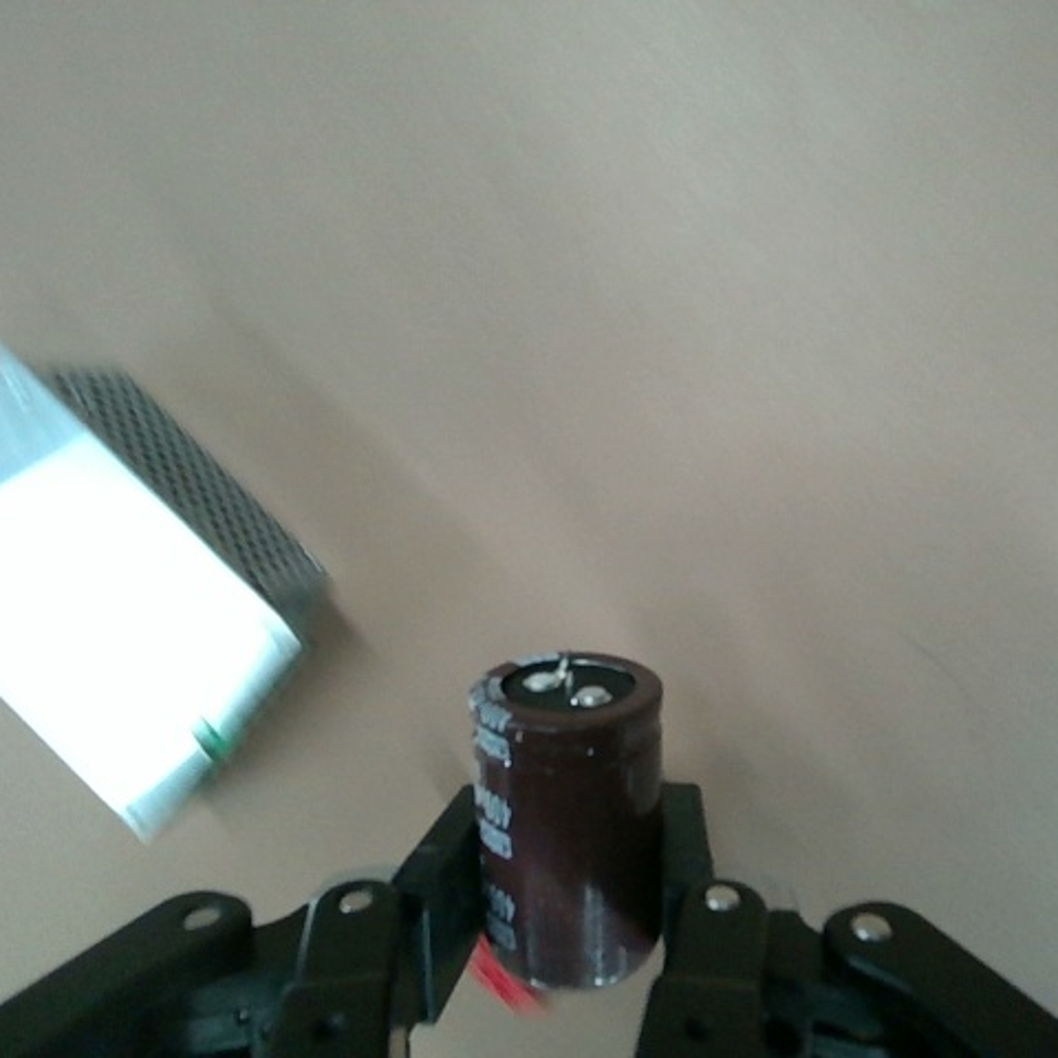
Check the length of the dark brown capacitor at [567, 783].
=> I'd put the dark brown capacitor at [567, 783] at 5.1 centimeters.
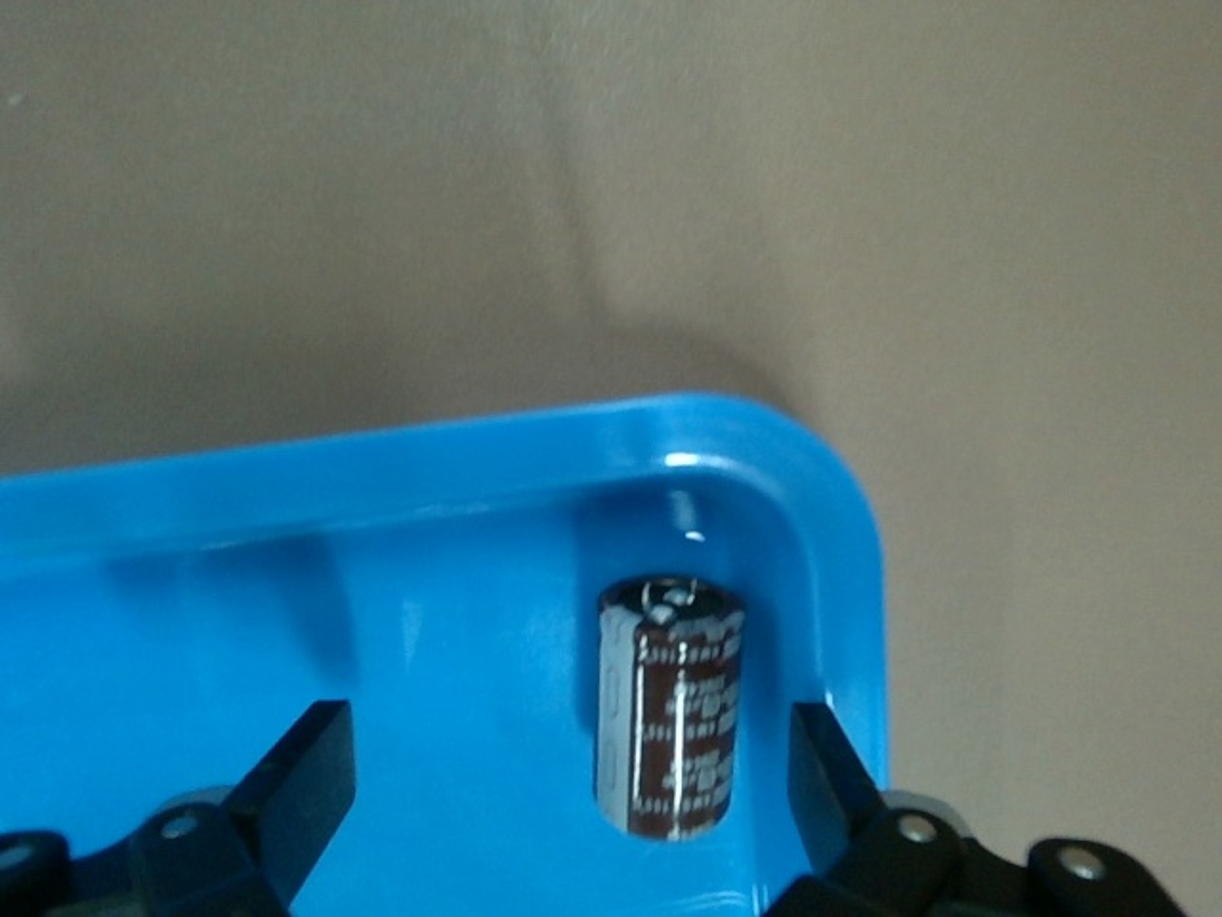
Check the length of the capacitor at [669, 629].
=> I'd put the capacitor at [669, 629] at 5.3 centimeters.
